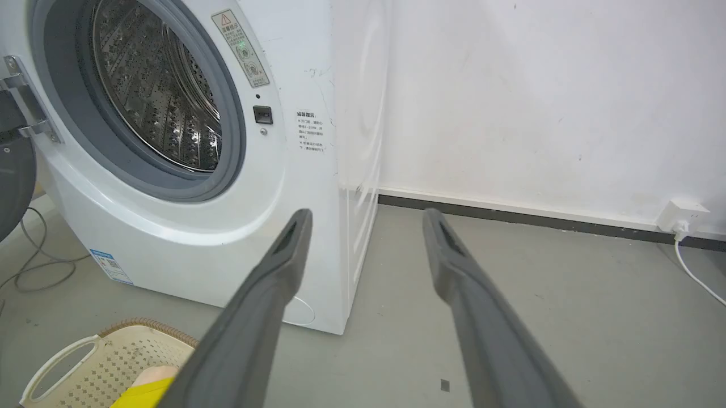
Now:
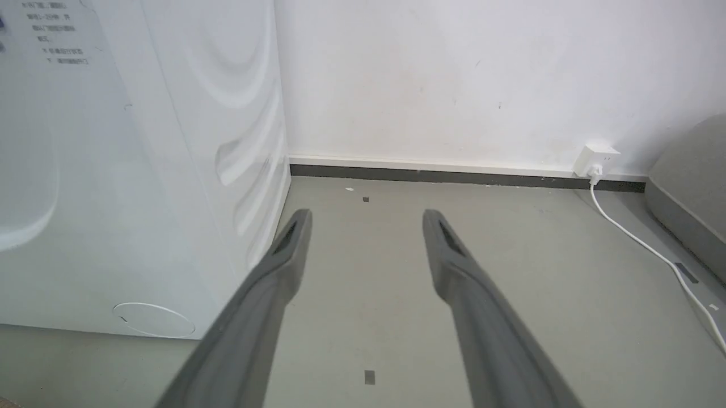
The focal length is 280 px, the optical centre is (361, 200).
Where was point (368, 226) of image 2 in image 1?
hidden
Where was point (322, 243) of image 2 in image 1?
[404, 266]
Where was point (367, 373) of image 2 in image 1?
[443, 382]
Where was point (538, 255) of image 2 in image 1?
[612, 305]
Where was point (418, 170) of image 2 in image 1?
[494, 210]
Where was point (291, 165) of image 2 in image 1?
[379, 195]
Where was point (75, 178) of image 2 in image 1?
[285, 208]
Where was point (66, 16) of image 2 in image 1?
[320, 128]
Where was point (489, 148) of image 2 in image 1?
[567, 195]
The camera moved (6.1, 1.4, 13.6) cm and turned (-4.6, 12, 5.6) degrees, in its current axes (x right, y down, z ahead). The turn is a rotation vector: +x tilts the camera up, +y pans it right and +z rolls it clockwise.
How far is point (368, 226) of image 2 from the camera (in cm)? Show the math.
Same point in image 1: hidden, so can't triangulate
Depth ≈ 71.0 cm
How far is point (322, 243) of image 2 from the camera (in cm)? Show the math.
Same point in image 1: (404, 266)
Lens distortion: small
Without the rotation = (404, 266) rotated by (4.6, -12, -5.6) degrees = (350, 240)
Shift in x = 350 − 322 = 28 px
Pixels from centre = 350 − 361 = -11 px
Depth = (focal length × move right − pixels from centre × move ahead) ÷ shift = (280 × 6.1 − (-11) × 13.6) ÷ 28 = (1708 − (-149.6)) ÷ 28 = 1857.6 ÷ 28 = 66.3 cm
